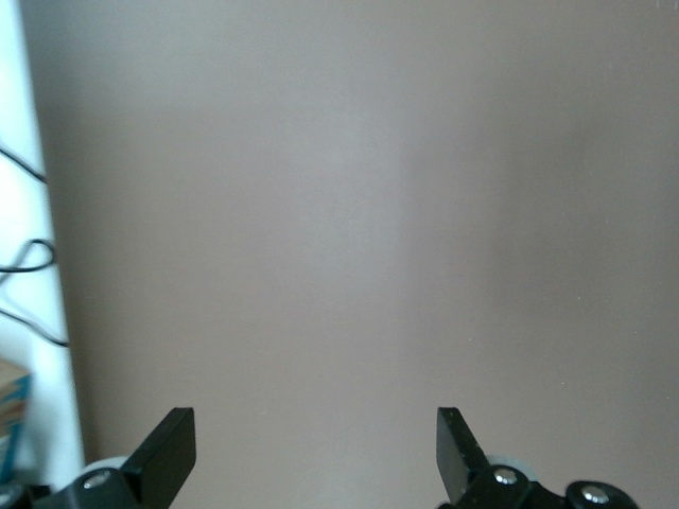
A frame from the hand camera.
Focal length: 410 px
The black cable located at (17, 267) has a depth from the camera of 20.0 in.
